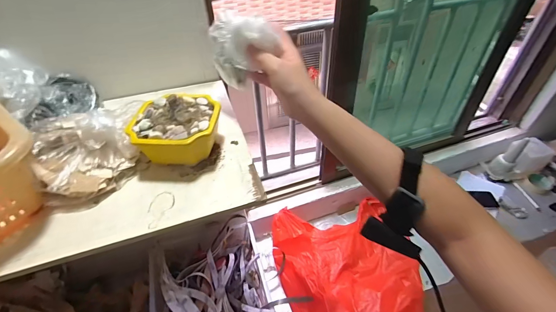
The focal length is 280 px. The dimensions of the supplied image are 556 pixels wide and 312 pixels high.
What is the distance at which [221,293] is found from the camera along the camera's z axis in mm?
706

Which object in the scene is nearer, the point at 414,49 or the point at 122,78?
the point at 122,78

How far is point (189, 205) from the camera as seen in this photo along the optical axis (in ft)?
1.117

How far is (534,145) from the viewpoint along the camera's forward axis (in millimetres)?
1063

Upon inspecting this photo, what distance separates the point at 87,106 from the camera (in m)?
0.454

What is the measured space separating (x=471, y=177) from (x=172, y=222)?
1.193 metres

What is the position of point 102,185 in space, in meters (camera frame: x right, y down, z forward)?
(-0.214, 0.037, 0.343)

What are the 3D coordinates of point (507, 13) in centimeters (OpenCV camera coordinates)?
(71.7, -44.7, 88.0)

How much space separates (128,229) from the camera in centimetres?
31.8

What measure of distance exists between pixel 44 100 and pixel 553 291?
0.636 metres

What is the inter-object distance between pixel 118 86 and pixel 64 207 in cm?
24.9

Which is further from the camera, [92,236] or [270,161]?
[270,161]

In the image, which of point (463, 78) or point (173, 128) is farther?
point (463, 78)

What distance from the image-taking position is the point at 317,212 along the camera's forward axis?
1126 millimetres

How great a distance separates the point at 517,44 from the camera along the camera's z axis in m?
1.102

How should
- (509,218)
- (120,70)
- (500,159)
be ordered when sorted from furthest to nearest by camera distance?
(500,159)
(509,218)
(120,70)

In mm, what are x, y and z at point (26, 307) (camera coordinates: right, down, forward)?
(-513, 310, 575)

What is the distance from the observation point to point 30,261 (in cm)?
29.8

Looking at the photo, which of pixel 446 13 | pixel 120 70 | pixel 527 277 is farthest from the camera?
pixel 446 13

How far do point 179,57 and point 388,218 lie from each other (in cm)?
44.2

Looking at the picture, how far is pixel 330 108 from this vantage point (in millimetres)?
355

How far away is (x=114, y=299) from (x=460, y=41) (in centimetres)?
134.7

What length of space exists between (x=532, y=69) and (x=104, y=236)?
4.787 feet
